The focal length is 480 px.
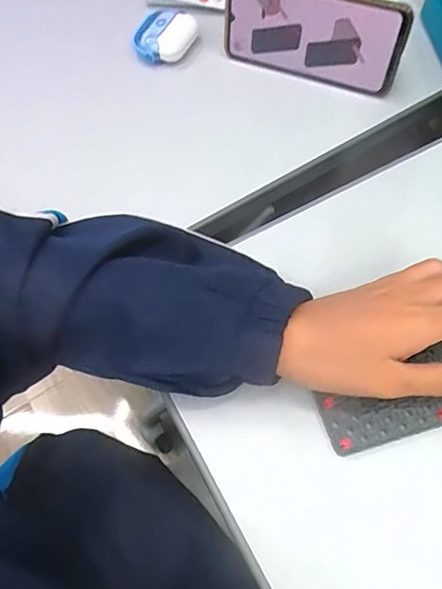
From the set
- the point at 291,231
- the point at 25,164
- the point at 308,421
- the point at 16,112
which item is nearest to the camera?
the point at 308,421

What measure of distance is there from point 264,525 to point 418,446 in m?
0.104

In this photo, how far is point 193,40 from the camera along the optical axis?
1.525ft

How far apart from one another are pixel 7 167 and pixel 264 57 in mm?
827

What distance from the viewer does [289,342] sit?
26.4 centimetres

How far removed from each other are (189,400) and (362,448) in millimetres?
109

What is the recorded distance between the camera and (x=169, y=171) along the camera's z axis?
1.196 m

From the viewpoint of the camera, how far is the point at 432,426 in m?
0.290

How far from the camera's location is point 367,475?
0.940 ft

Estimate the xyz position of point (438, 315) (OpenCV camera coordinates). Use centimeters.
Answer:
(12.1, 1.2, 26.8)

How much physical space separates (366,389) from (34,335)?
207 millimetres

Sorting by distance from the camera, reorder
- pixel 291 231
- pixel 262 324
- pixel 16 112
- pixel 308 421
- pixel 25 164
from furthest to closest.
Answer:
pixel 25 164 → pixel 16 112 → pixel 291 231 → pixel 308 421 → pixel 262 324

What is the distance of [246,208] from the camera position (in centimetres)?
38.8

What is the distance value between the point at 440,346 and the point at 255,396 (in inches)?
4.92

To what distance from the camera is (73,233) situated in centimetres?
32.0

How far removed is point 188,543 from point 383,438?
0.619ft

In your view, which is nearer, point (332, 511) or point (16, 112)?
point (332, 511)

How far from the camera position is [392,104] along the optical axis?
0.448 m

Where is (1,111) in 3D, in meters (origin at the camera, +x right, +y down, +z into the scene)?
(-0.457, -0.381, 0.989)

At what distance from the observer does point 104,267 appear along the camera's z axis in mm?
289

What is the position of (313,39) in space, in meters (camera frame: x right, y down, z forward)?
(0.082, -0.226, 0.421)
